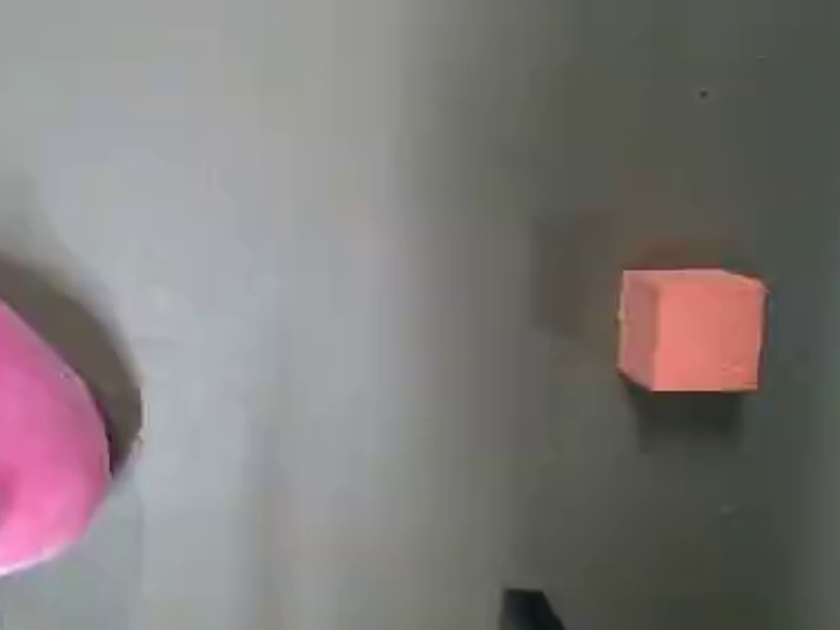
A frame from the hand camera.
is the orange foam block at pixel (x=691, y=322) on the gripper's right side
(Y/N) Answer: Y
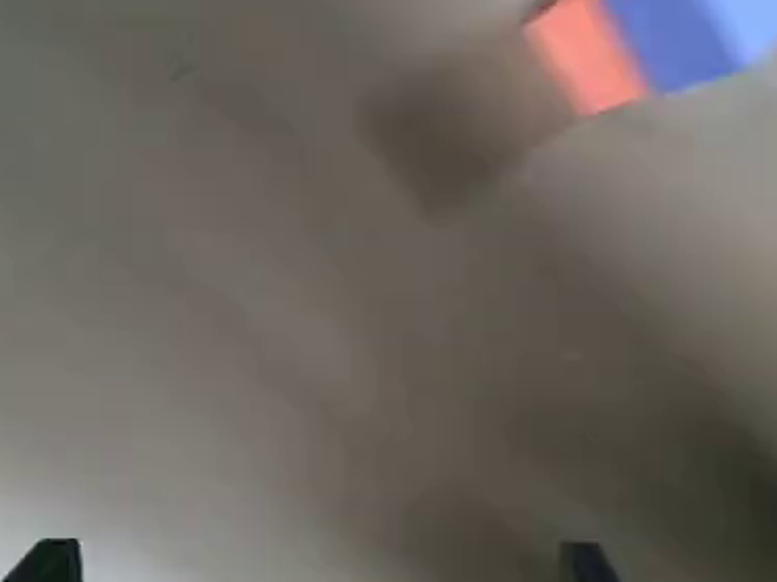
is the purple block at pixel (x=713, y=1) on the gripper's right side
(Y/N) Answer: Y
